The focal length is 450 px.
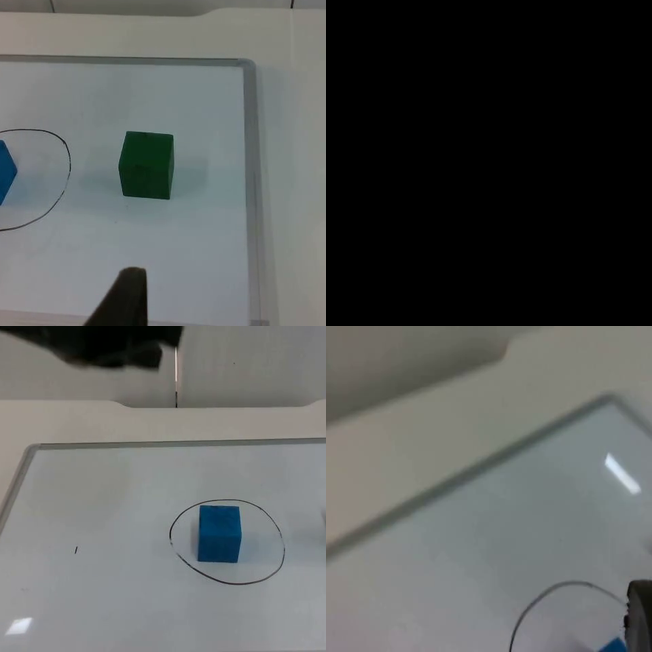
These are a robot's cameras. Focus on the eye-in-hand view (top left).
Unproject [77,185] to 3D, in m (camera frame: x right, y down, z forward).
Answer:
(-0.094, 0.024, 0.488)

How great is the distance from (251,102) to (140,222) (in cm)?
22.0

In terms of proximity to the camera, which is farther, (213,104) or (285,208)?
(213,104)

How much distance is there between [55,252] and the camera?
433 mm

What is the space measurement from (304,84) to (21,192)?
375 millimetres

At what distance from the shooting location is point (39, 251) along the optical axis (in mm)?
435

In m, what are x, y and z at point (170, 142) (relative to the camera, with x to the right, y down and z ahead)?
(0.007, -0.021, 0.451)

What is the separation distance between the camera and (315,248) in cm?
42.5

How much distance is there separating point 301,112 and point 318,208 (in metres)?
0.146

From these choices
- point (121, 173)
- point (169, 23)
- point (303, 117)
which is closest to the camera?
point (121, 173)

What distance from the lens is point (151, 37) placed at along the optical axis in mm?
679

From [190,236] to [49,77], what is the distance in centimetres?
32.1

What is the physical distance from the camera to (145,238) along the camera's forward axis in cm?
43.9

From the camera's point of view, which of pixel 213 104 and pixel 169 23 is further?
pixel 169 23

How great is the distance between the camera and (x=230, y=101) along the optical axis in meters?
0.567

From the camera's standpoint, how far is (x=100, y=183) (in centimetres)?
48.9

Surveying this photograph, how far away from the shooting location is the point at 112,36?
27.00 inches

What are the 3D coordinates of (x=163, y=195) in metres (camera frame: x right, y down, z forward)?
(0.001, 0.034, 0.463)

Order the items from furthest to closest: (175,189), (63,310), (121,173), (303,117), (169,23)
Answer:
(169,23), (303,117), (175,189), (121,173), (63,310)

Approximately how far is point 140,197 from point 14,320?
0.548 ft

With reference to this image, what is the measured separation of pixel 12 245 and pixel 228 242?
0.695 ft

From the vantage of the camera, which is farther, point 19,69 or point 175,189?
point 19,69

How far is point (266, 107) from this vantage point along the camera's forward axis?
1.839 feet
